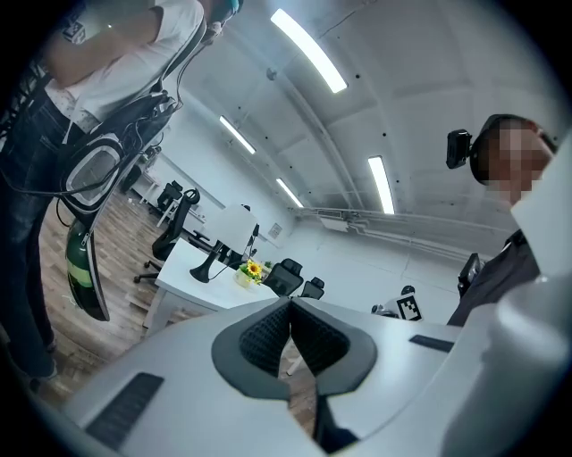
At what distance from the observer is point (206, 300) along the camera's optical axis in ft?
1.316

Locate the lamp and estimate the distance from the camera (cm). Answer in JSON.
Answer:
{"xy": [230, 234], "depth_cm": 50.2}

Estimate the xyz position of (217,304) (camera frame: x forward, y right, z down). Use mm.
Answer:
(429, -259, 277)

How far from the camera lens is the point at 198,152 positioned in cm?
336.8

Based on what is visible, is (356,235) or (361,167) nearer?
(361,167)

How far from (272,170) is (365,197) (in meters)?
2.879

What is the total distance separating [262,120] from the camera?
2.849 m

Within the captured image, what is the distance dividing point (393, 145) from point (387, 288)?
2973 millimetres

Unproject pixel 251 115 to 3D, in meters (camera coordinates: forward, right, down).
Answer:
(2.830, -0.940, -2.978)

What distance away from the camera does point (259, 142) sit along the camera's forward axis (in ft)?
10.793

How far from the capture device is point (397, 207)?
2.778 metres

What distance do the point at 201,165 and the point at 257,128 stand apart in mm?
2030

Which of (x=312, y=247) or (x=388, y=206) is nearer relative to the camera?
(x=388, y=206)

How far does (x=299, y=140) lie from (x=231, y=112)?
204.9 centimetres

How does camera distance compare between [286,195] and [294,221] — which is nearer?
[286,195]

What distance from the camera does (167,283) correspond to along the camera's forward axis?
32.2cm

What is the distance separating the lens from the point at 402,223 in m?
2.828

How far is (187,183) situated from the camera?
343.0 cm
